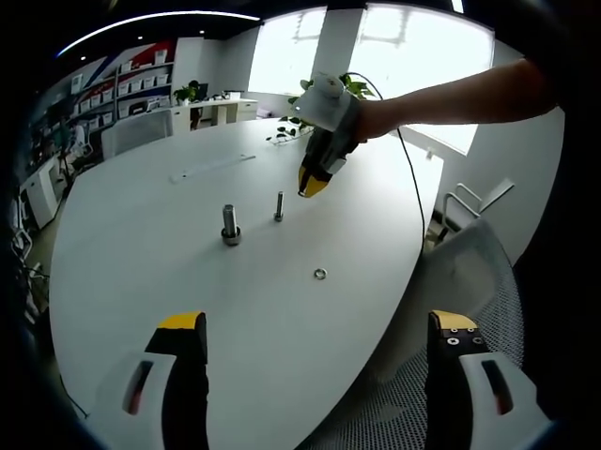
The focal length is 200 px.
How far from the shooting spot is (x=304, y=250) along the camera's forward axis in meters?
0.332

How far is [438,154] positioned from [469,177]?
50.9 cm

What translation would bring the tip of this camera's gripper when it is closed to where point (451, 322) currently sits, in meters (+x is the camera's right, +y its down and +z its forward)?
(0.071, -0.009, -0.037)

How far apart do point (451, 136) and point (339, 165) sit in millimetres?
2560

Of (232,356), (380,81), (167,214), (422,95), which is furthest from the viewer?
(380,81)

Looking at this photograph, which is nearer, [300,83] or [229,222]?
[229,222]

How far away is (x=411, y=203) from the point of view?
21.92 inches

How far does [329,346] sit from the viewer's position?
212 mm

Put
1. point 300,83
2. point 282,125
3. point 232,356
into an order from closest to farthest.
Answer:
point 232,356
point 300,83
point 282,125

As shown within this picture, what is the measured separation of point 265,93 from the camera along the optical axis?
3.387 m

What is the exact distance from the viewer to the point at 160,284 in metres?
0.221

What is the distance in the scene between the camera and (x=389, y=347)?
21.8cm

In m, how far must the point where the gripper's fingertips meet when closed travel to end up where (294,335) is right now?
0.126

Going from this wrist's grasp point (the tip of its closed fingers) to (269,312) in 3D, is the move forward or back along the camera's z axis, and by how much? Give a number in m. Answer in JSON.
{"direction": "forward", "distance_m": 0.119}

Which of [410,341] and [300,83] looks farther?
[300,83]

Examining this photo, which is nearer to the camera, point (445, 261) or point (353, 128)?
point (353, 128)

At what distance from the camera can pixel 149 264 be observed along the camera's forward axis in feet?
0.786

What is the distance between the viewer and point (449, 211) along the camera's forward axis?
4.268 feet

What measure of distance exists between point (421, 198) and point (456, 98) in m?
0.467

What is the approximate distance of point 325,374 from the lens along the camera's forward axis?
18.3cm

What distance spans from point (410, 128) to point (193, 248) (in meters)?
2.712

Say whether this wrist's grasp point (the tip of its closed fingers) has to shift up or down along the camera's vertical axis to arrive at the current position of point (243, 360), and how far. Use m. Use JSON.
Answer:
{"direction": "down", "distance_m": 0.089}

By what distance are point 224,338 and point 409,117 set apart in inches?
15.42

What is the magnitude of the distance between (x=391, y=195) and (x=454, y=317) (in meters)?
0.539

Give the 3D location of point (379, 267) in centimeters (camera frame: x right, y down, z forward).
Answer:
(12.0, 6.7, 33.0)

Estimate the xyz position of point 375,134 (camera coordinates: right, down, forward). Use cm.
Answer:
(9.5, -14.3, 26.3)

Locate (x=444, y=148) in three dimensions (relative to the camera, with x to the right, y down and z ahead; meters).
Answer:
(1.674, -1.022, 1.939)
